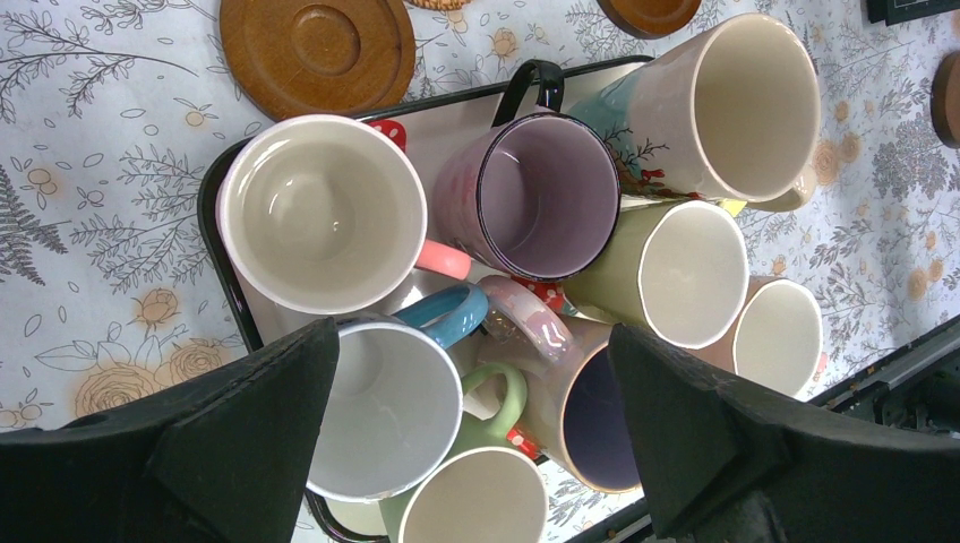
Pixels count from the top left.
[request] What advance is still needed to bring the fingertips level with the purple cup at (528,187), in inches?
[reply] approx. 7.3 inches
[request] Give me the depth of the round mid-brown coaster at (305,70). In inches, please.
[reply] approx. 11.1 inches
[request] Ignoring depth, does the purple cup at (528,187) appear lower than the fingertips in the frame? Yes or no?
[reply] no
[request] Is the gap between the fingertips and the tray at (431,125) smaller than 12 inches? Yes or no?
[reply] yes
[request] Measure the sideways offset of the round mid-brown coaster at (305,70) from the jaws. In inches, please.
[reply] 4.0 inches to the left
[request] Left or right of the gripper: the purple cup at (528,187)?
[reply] right
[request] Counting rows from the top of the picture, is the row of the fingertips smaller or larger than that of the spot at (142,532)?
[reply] smaller
